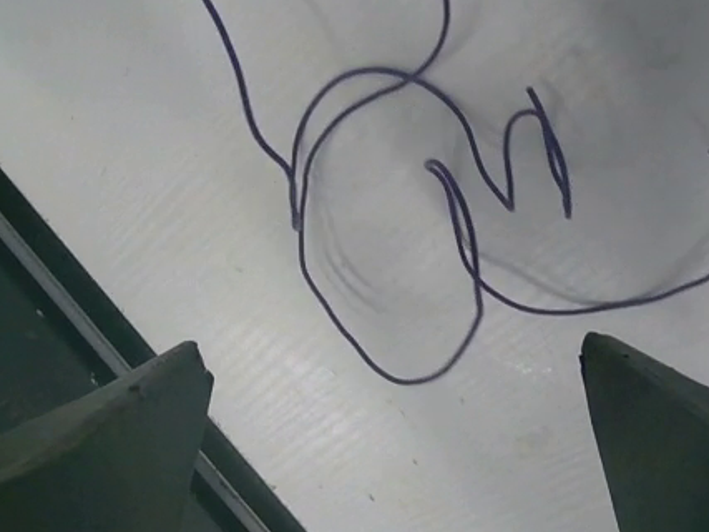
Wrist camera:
Range to the spot at (545, 431)? Answer in a sentence.
I'd estimate 0.230 meters.
quick q: the spot at (238, 177) under 0.13 meters from the cam? True or false?
False
With the spot at (82, 521) as zero, what's the depth of the spot at (339, 268)? Tell me briefly.
Around 0.148 meters, I think.
The spot at (327, 301): less than 0.6 meters from camera? True or false?
True
Give an estimate of the distance between the spot at (327, 246) and the spot at (645, 246). Answer in a sentence.
They're about 0.109 meters apart.
Range to the spot at (645, 246)? Answer in a sentence.
It's roughly 0.198 meters from the lens.
Distance, the spot at (327, 301) to the spot at (545, 431)? Answer in a sentence.
I get 0.093 meters.
